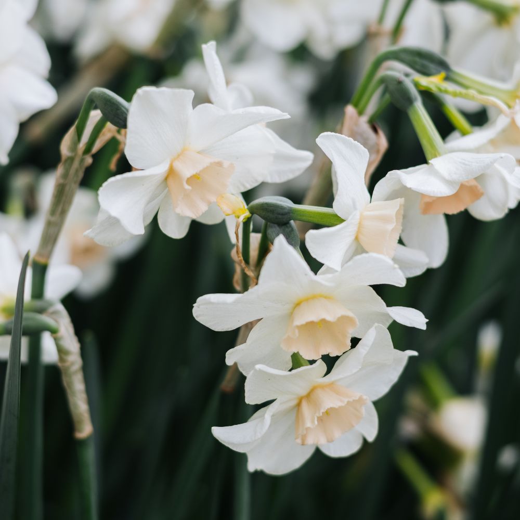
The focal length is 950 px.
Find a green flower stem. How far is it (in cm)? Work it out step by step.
Location: (246, 251)
Edges: (245, 291), (248, 218)
Span in pixels = √((248 − 245)² + (291 − 218)²) = 73 px
Real span ≈ 1.9 cm
Depth = focal length × real span / span in pixels = 950 × 1.9 / 73 = 24.7 cm
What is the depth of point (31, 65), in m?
0.296
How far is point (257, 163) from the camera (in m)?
0.242
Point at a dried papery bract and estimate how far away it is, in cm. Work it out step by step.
Location: (69, 180)
Edges: (37, 260), (98, 111)
Span in pixels = √((98 − 37)² + (260 − 111)²) = 161 px
Real span ≈ 4.3 cm
Depth = focal length × real span / span in pixels = 950 × 4.3 / 161 = 25.4 cm
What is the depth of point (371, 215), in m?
0.231
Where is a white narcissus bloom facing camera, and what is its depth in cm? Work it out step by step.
Location: (306, 308)
Edges: (198, 320), (404, 284)
Span in pixels = √((404 − 198)² + (320 − 284)²) = 209 px
Real span ≈ 5.0 cm
Depth = focal length × real span / span in pixels = 950 × 5.0 / 209 = 22.7 cm
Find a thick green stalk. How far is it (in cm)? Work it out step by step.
Location: (426, 131)
Edges: (413, 104), (437, 156)
Span in pixels = √((437 − 413)² + (156 − 104)²) = 57 px
Real span ≈ 1.5 cm
Depth = focal length × real span / span in pixels = 950 × 1.5 / 57 = 25.0 cm
